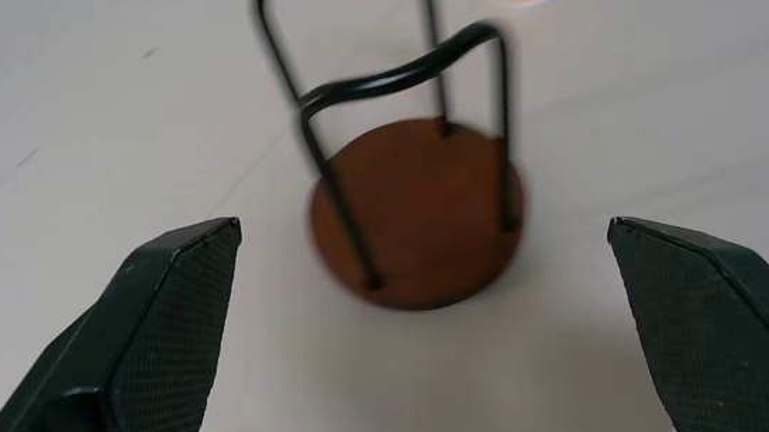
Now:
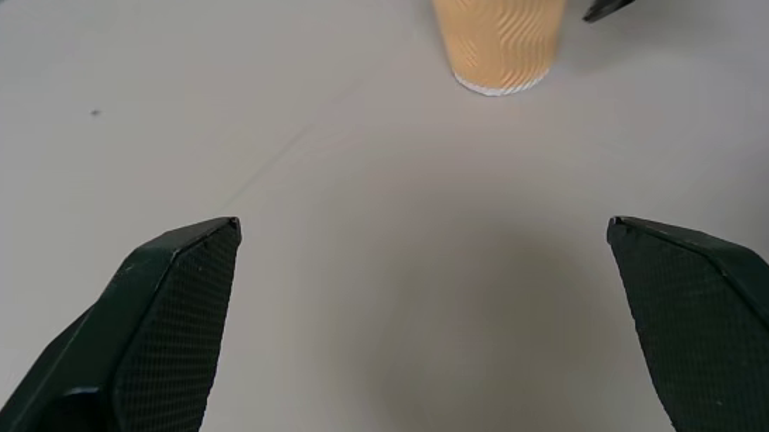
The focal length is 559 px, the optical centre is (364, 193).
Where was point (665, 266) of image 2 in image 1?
on the gripper
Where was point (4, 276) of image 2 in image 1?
[104, 184]
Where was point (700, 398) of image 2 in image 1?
on the gripper
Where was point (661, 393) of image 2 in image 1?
on the gripper
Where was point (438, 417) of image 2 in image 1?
[560, 232]
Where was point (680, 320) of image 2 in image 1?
on the gripper
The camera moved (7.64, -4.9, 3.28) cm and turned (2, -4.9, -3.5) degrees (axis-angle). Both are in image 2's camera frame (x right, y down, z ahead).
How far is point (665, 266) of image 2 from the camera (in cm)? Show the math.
In image 1: it moves with the camera, so can't triangulate
Depth: about 8.5 cm
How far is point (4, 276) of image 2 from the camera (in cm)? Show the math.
In image 1: (104, 184)
Lens distortion: small
Without the rotation = (104, 184) rotated by (-2, 4.9, 3.5) degrees = (161, 190)
Disparity in x = 161 - 4 = 157 px
Pixels from centre = 161 - 364 = -203 px
Depth = (focal length * move right - pixels from centre * move ahead) / disparity = (559 * 7.64 - (-203) * 3.28) / 157 = (4270.76 - (-665.84)) / 157 = 4936.6 / 157 = 31.4 cm
